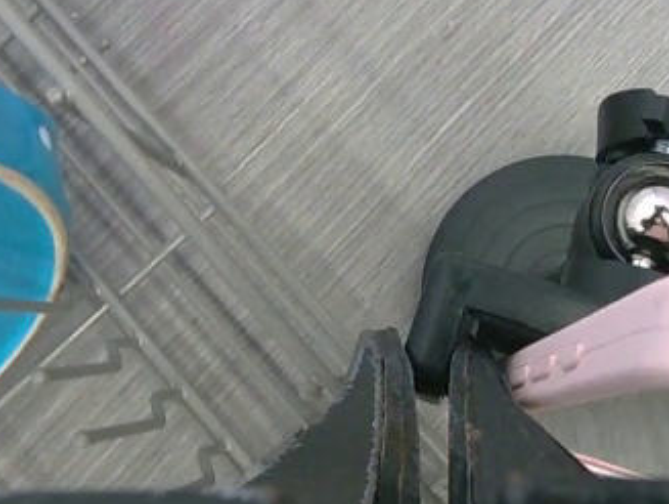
lens-to-spot at (78, 351) distance (m)	0.355
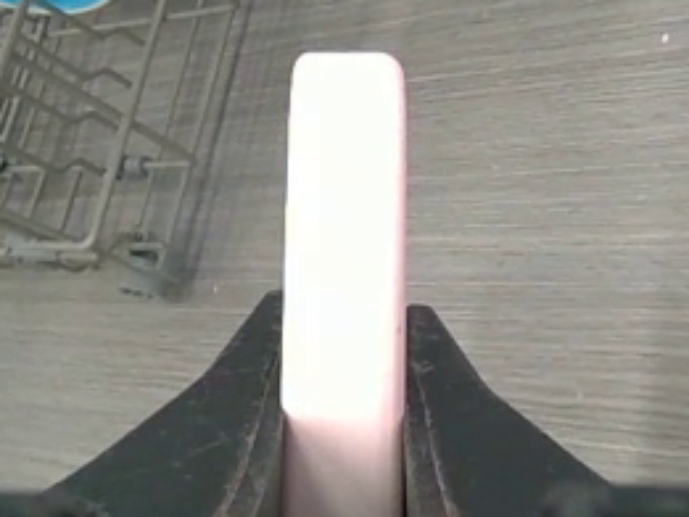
lens-to-spot at (560, 344) distance (m)	0.419
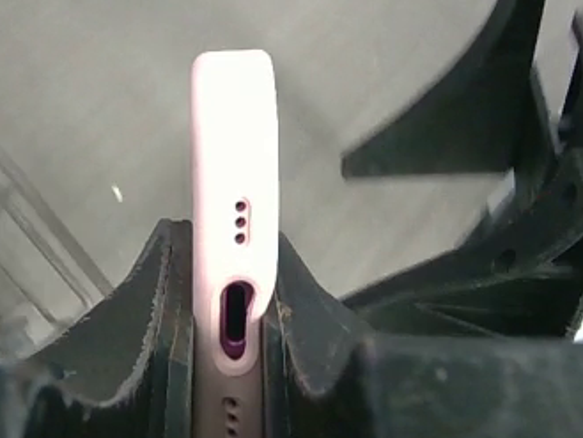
lens-to-spot at (373, 101) distance (m)	0.499
